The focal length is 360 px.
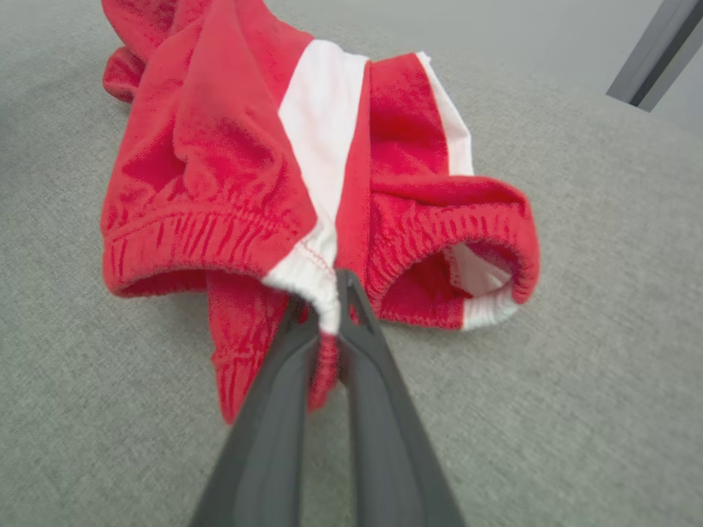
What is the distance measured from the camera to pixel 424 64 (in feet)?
0.54

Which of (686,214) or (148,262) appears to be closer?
(148,262)

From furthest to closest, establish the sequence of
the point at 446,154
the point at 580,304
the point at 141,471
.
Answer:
1. the point at 446,154
2. the point at 580,304
3. the point at 141,471

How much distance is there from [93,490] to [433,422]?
0.11 m

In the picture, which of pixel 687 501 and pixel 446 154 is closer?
pixel 687 501

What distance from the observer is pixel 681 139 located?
252 mm

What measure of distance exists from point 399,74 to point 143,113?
0.11m

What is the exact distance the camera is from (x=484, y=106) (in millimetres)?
235

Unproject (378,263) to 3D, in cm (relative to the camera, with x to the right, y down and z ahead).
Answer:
(0.8, 0.0, 11.1)

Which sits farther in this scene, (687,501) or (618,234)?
(618,234)

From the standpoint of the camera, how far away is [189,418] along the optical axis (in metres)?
0.11

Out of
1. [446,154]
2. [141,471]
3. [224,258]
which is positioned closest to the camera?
[224,258]

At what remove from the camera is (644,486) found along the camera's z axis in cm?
10.9

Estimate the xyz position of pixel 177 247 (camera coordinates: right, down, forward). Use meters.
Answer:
(-0.041, -0.004, 0.082)

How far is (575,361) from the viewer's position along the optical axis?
0.13 meters

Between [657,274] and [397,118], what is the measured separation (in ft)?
0.44

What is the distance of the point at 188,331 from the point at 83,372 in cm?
3.8

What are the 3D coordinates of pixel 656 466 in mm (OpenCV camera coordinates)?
(96, 64, 113)

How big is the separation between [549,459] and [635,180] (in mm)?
170

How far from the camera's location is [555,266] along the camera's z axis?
155 mm

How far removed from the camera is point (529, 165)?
198 mm

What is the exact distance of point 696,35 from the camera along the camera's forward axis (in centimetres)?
42.4

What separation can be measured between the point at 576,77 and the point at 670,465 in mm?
577
